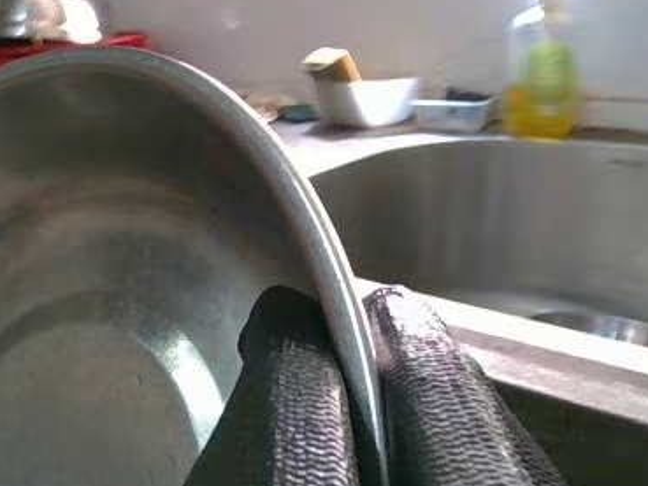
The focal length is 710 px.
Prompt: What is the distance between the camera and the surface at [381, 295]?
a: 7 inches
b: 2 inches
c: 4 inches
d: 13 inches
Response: c: 4 inches

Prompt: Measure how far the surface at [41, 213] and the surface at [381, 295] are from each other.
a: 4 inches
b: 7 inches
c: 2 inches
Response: a: 4 inches

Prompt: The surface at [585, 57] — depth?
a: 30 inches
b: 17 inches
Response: a: 30 inches

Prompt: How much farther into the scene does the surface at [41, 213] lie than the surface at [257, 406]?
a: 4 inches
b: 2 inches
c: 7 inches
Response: a: 4 inches

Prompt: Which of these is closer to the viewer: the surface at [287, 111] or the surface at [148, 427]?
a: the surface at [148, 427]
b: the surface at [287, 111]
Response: a: the surface at [148, 427]

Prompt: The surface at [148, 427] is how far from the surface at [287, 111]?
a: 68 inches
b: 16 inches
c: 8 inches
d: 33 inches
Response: d: 33 inches

